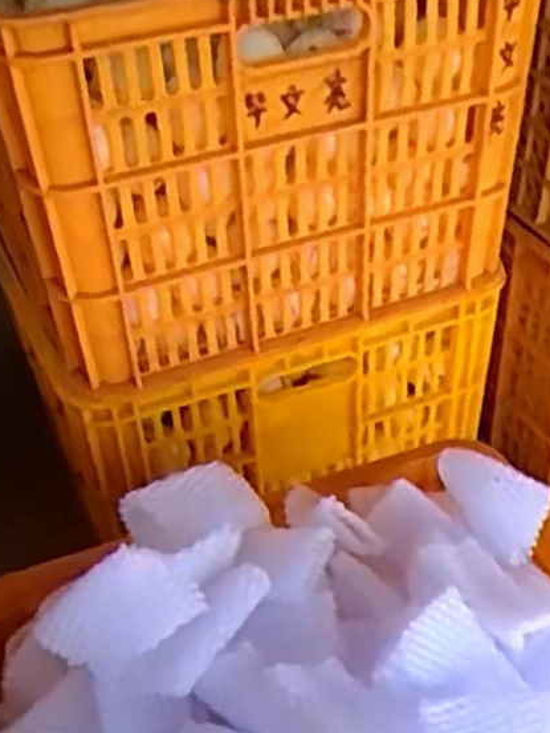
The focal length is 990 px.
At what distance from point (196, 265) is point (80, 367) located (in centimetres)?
13.4

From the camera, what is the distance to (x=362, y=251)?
2.814ft

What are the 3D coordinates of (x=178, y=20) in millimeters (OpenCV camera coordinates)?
(-61, -221, 671)

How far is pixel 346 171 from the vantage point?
0.80 metres

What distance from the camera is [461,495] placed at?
0.68 meters

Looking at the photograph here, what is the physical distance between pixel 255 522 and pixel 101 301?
0.24 meters

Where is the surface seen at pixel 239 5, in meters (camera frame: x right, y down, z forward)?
(-0.022, -0.233, 0.679)

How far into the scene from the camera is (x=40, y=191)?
2.306ft

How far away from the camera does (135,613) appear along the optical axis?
52.4cm

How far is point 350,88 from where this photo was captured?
29.80 inches

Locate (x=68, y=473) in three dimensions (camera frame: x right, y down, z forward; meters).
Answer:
(-0.226, 0.119, 1.096)

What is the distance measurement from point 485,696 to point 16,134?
18.95 inches

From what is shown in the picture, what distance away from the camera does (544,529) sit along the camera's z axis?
66.4 centimetres

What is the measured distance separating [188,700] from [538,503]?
0.27 m

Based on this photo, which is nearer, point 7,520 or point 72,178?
point 72,178

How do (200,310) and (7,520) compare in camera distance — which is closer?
(200,310)

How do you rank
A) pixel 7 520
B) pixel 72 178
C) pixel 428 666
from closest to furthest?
pixel 428 666
pixel 72 178
pixel 7 520

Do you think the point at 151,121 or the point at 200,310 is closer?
the point at 151,121

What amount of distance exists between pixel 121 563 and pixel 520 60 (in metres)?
0.52

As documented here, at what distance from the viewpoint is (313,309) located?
871 millimetres

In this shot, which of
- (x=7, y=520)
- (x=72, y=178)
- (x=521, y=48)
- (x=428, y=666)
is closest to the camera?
(x=428, y=666)

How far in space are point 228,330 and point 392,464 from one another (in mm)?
195

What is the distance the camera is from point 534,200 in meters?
0.96
